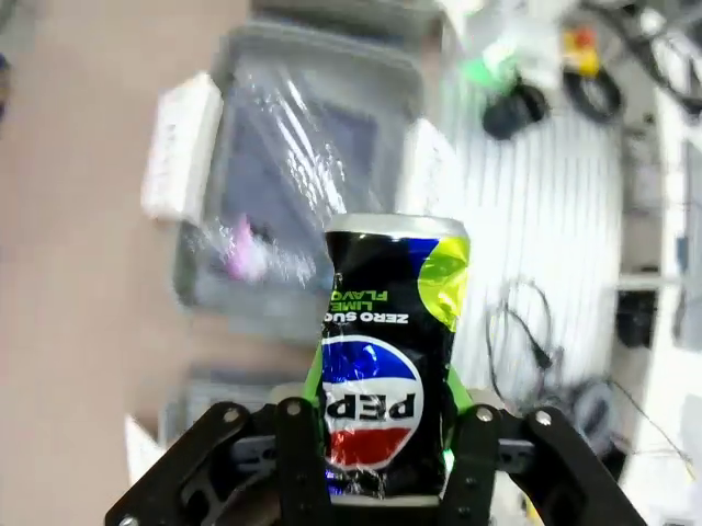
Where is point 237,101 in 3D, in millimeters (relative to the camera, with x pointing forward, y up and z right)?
(427, 200, -122)

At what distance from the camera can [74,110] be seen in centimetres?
38.7

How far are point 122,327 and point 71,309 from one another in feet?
0.205

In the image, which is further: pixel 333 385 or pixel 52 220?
pixel 52 220

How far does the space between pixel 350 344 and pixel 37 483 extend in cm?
45.0

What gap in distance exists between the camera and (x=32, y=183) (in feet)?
1.179

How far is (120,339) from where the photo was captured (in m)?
0.364

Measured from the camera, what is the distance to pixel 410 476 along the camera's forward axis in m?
0.110

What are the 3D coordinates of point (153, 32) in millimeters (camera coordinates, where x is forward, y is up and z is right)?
(422, 319, -252)

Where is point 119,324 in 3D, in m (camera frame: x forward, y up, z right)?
(0.365, -0.055, -0.230)

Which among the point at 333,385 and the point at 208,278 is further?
the point at 208,278

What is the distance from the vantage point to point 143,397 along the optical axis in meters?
0.362

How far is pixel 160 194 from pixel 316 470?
37.3 centimetres

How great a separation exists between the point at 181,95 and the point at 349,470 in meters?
0.409

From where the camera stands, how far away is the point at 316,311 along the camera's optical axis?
423mm

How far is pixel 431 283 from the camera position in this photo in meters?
0.115

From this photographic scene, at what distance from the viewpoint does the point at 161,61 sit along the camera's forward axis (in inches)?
16.58

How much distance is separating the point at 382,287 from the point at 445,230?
2.6 centimetres

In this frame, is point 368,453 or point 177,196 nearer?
point 368,453

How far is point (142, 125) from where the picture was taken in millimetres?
402
